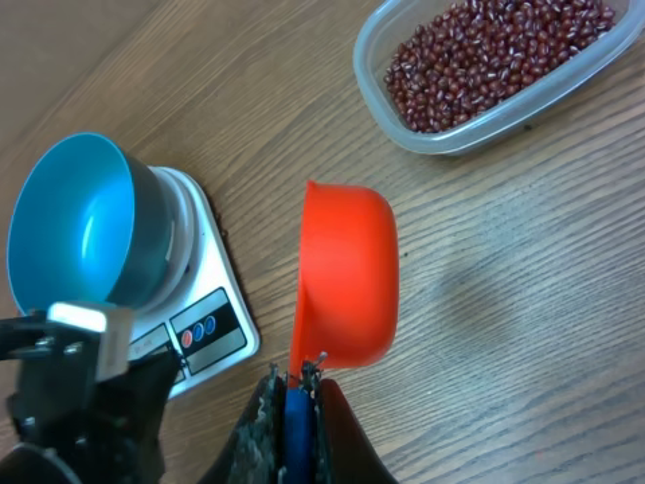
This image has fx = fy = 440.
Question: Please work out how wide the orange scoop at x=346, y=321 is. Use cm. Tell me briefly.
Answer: Roughly 2.9 cm.

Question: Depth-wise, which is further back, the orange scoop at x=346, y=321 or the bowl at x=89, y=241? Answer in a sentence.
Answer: The bowl is deeper.

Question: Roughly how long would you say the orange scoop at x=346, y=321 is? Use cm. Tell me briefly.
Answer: Best guess, 5.6 cm.

